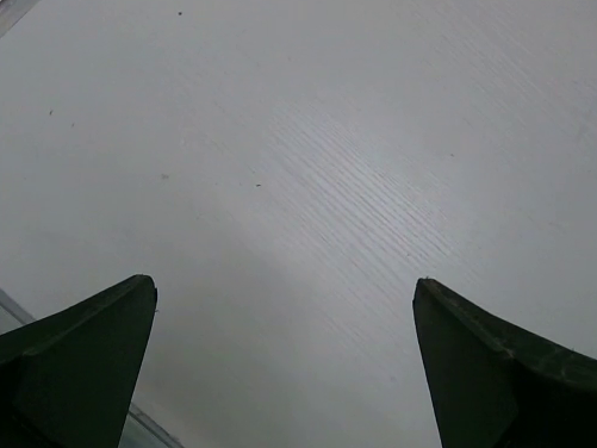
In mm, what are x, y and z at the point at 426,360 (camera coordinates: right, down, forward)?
(38, 40, 137)

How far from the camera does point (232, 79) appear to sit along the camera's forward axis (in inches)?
13.69

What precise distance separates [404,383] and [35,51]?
36.0 cm

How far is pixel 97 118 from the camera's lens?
1.100ft

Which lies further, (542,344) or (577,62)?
(577,62)

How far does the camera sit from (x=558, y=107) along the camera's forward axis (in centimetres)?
37.3

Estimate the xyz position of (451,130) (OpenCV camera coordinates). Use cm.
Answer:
(11.8, -7.2, 36.2)

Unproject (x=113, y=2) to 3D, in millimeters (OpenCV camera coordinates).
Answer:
(-135, -162, 344)

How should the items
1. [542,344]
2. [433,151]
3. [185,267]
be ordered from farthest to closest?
1. [433,151]
2. [185,267]
3. [542,344]

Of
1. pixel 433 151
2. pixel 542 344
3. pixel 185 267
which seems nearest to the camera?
pixel 542 344

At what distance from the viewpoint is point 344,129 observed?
35.3 cm

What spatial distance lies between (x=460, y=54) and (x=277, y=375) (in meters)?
0.283

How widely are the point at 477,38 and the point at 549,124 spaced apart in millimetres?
89

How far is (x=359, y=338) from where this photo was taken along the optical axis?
1.120 ft

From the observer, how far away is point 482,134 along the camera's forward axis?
364 millimetres

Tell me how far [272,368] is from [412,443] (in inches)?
4.66

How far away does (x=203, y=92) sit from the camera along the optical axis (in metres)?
0.345

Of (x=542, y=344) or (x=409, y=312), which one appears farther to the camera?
(x=409, y=312)

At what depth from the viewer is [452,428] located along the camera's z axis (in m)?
0.112

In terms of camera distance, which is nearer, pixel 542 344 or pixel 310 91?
pixel 542 344

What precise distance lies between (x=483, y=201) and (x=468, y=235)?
0.029 m

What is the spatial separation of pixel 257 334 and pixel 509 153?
0.238 metres

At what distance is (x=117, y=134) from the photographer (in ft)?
1.102
